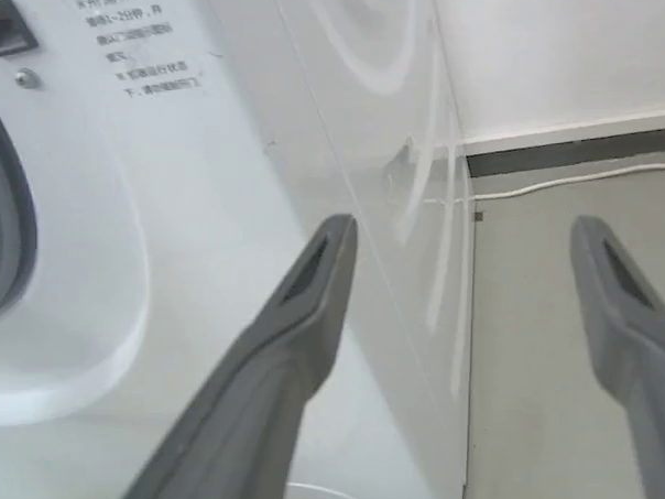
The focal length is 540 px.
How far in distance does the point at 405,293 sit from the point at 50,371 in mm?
247

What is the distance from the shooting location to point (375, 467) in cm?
38.8

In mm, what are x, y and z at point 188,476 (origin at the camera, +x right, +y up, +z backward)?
(-16, -26, -69)

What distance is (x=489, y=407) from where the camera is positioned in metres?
0.57

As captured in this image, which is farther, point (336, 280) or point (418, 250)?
point (418, 250)

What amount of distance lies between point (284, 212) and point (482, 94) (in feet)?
1.92

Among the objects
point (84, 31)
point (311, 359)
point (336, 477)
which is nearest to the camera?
point (311, 359)

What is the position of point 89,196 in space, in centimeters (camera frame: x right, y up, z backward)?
(-11.6, 2.7, -28.8)

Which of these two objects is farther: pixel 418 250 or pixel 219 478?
pixel 418 250

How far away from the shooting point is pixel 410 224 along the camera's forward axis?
0.41 meters

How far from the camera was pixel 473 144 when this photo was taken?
786mm

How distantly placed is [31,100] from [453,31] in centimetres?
56.1

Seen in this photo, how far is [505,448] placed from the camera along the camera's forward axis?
528 mm

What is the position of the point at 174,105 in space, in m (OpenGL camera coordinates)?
(-0.058, 0.054, -0.213)

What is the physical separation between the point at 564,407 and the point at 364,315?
343 millimetres

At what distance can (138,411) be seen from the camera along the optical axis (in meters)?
0.39

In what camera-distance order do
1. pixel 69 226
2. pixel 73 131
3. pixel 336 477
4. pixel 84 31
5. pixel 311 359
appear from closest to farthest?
1. pixel 311 359
2. pixel 84 31
3. pixel 73 131
4. pixel 69 226
5. pixel 336 477

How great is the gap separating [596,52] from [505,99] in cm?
13.9

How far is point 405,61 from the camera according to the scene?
17.77 inches

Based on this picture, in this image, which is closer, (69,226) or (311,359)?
(311,359)

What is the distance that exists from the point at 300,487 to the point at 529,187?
542 mm

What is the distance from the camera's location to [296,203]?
23.7cm

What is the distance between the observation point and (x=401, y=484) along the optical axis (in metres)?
0.40
